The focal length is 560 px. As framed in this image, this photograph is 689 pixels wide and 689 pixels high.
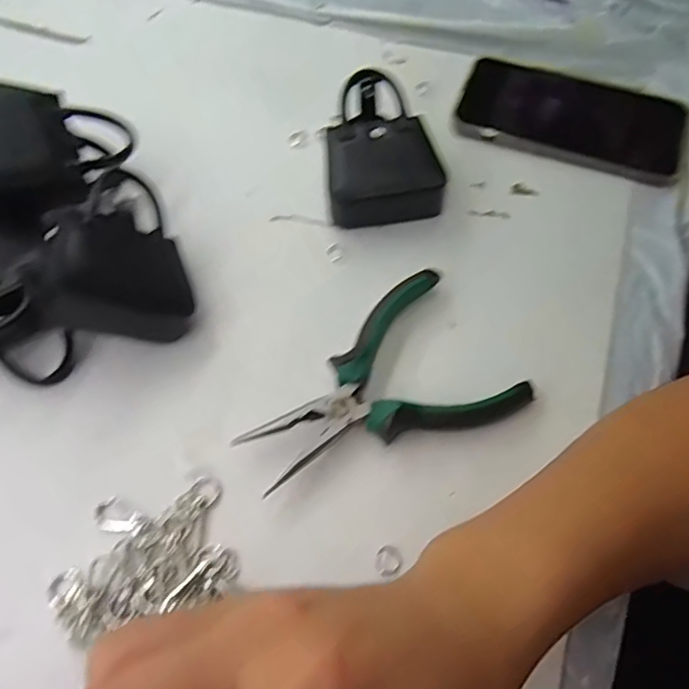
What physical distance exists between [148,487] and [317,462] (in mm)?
90

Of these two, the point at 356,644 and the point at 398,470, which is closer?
the point at 356,644

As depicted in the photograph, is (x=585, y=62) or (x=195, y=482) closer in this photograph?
(x=195, y=482)

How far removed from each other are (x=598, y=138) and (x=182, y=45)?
0.34 meters

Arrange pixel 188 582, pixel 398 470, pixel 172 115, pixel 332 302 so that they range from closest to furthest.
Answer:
pixel 188 582 → pixel 398 470 → pixel 332 302 → pixel 172 115

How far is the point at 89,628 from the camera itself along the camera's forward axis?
0.846 ft

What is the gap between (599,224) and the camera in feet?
1.21

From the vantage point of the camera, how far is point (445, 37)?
459 mm

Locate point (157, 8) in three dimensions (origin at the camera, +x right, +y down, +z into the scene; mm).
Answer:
(-162, -291, 484)

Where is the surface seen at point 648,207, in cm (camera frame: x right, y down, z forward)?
(20.2, -9.1, 37.0)

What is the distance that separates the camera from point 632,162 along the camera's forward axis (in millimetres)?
388

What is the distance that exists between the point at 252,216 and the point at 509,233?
172 mm

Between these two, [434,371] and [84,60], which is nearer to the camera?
[434,371]

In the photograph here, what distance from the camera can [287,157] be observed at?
40.7 centimetres

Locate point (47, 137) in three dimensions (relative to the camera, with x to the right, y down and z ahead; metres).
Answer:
(-0.181, -0.126, 0.340)

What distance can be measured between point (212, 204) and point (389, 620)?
1.002 feet

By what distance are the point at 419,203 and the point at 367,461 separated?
16.8 centimetres

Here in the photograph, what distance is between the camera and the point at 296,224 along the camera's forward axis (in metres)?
0.38

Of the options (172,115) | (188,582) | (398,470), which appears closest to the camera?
(188,582)

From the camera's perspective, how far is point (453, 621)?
167 millimetres

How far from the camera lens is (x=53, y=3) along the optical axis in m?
0.49

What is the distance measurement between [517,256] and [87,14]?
0.43 m

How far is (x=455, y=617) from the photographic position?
16.8cm
